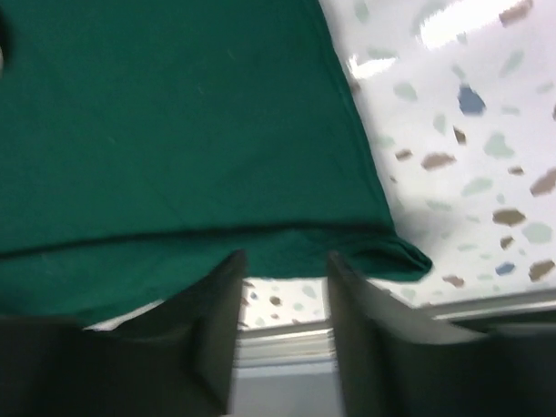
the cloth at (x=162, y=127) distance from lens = 27 cm
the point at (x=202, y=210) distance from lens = 31 cm
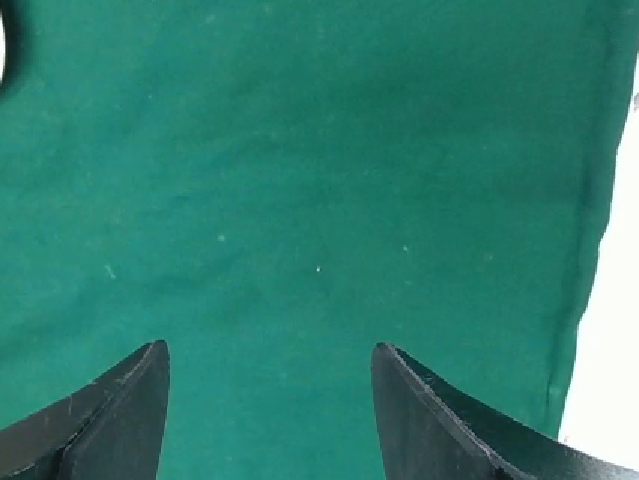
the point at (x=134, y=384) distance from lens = 11 cm
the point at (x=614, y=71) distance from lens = 17 cm
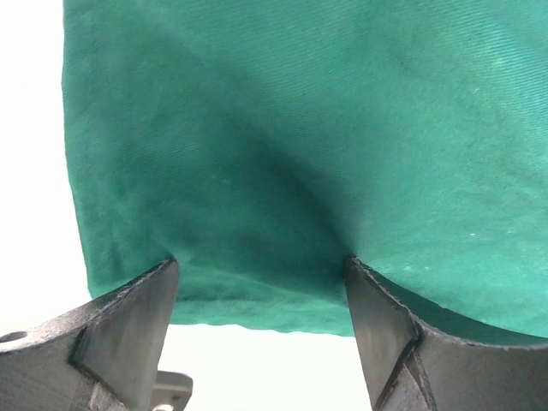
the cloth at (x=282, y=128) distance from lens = 11 cm
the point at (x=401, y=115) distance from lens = 11 cm
